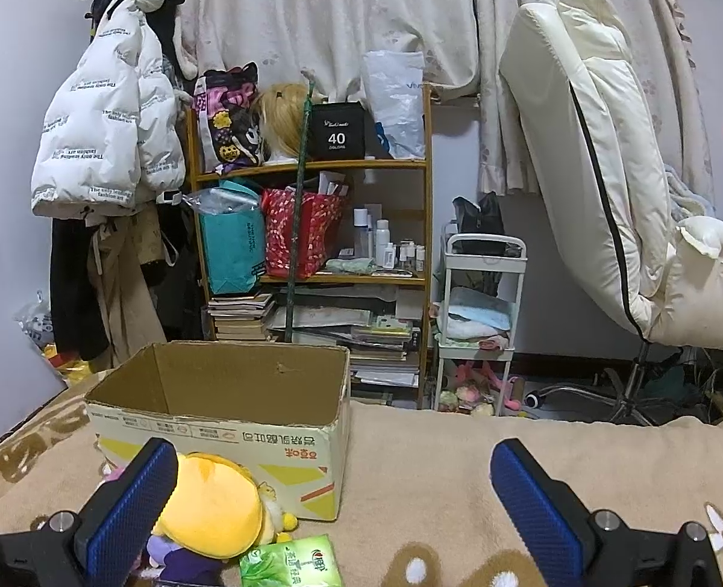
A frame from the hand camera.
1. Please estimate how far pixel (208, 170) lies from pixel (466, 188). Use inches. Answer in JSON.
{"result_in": 32.4}
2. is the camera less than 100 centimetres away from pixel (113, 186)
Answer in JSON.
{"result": true}
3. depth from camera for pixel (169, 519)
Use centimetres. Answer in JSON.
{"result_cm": 19.3}
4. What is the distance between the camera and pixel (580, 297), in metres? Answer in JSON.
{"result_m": 1.208}
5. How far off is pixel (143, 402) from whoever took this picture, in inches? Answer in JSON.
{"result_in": 14.6}
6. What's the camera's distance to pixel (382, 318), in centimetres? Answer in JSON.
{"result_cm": 113.7}
